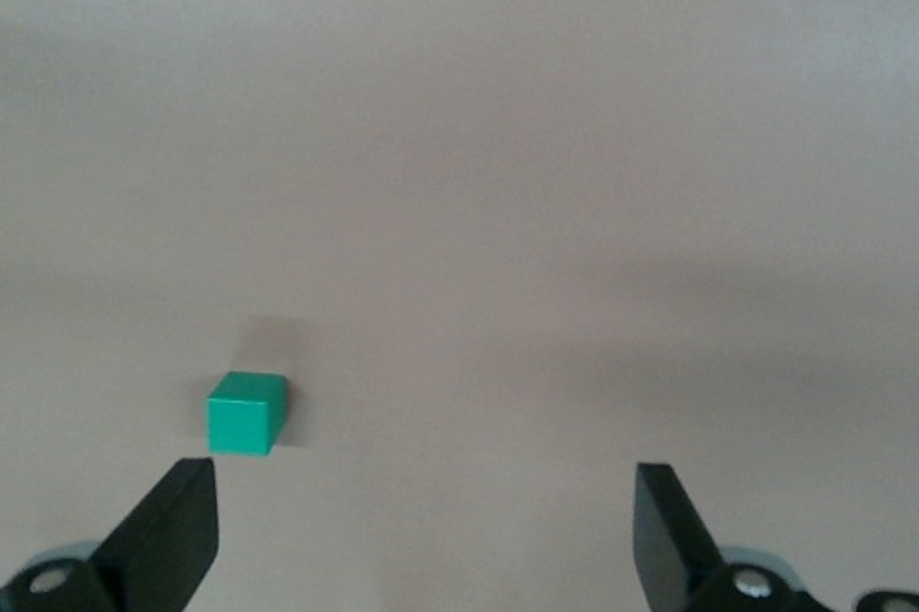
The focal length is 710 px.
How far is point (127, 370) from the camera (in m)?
0.609
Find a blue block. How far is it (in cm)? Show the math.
Position in the image: (249, 401)
Edges: (247, 374), (247, 453)
Apparent size = 453 − 374 = 79 px
Physical size ≈ 6.4 cm
Depth = focal length × physical size ÷ apparent size = 710 × 6.4 ÷ 79 = 57.5 cm
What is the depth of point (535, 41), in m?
0.548
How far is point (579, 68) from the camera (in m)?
0.552
